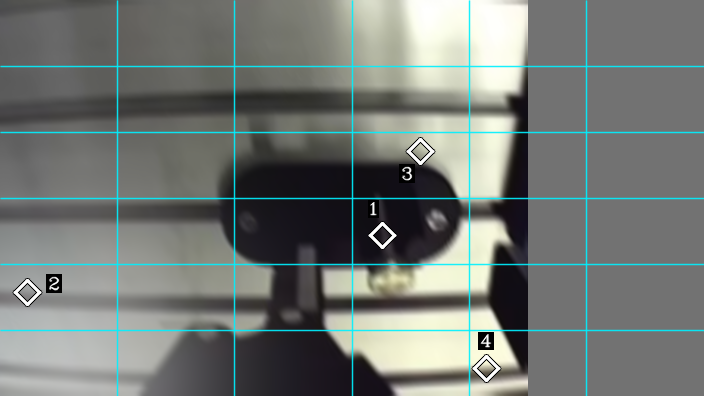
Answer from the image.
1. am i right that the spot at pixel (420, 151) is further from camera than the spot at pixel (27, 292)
No.
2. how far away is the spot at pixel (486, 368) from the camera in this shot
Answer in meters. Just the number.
0.306
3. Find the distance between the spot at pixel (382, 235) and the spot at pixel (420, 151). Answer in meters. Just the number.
0.044
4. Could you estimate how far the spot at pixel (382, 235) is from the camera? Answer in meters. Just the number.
0.235
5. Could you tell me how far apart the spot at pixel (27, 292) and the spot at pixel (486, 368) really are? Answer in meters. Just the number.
0.252
